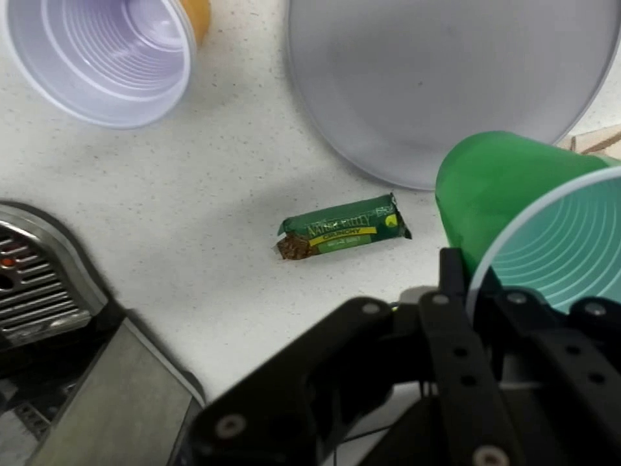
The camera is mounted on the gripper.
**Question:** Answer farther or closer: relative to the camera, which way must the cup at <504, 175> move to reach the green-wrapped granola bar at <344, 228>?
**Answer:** farther

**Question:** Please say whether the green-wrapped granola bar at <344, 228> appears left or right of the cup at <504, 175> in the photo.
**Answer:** left

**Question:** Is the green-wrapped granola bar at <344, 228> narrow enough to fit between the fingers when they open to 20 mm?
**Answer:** no

